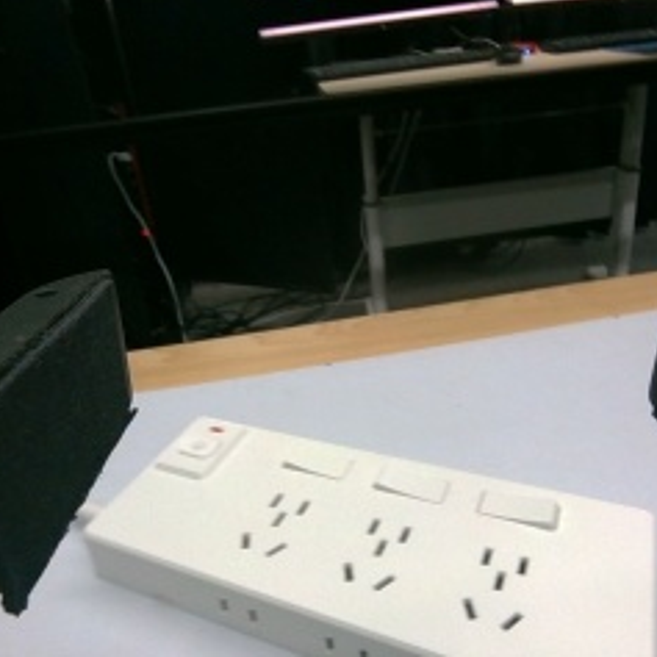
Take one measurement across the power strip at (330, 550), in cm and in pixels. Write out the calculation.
Actual size ≈ 21.3 cm
Endpoints: (109, 504), (651, 619)
Apparent size = √((651 − 109)² + (619 − 504)²) = 554 px
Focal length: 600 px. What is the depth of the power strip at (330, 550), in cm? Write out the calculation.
Depth = focal length × actual size ÷ apparent size = 600 × 21.3 ÷ 554 = 23.1 cm
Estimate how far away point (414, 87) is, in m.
1.17
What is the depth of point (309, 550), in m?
0.23
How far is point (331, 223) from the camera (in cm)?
211.8
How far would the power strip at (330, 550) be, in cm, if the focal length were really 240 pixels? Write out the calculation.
Depth = focal length × actual size ÷ apparent size = 240 × 21.3 ÷ 554 = 9.2 cm
